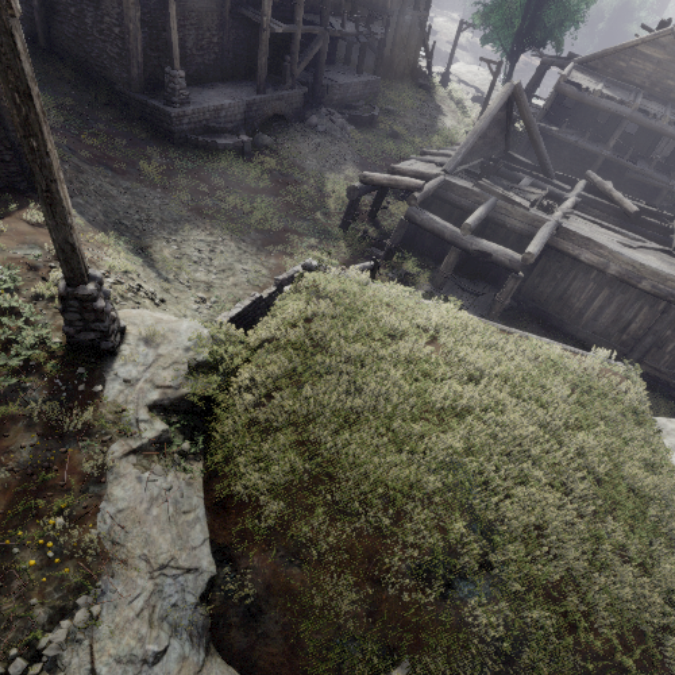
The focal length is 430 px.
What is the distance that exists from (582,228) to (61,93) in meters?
20.4

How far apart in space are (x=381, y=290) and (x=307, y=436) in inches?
174

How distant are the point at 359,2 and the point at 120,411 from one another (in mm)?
30897

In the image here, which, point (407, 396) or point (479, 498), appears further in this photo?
point (407, 396)

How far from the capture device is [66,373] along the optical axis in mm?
6989

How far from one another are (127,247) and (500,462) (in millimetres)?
11694

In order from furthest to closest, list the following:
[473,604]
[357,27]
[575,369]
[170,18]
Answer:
[357,27]
[170,18]
[575,369]
[473,604]

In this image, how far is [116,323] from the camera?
7.73 m

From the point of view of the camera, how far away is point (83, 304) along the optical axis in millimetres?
6922

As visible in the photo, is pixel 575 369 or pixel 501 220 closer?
pixel 575 369

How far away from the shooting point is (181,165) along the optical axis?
17175mm

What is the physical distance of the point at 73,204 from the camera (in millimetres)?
12613

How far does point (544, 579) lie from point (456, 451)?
2087mm

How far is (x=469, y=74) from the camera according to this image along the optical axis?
4938 cm

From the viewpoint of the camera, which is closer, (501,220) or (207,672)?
(207,672)

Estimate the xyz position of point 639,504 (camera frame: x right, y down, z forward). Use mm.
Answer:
(5056, 2810, 6954)

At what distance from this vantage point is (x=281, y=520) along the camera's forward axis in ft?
18.9

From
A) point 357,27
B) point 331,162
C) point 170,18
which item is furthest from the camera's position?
point 357,27

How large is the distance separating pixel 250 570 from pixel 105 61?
20.6 meters

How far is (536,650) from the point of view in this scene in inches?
205

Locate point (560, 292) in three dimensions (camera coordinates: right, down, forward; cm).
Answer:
(834, -162, 1613)

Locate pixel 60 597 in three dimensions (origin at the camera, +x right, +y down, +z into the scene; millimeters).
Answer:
(-3142, 2961, 4741)

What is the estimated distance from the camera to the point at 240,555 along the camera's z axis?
553 centimetres
